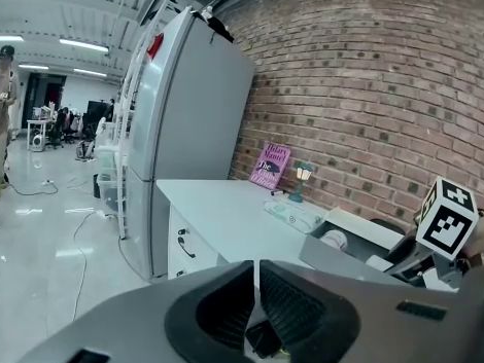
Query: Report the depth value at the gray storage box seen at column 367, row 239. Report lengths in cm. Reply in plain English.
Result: Around 29.0 centimetres.
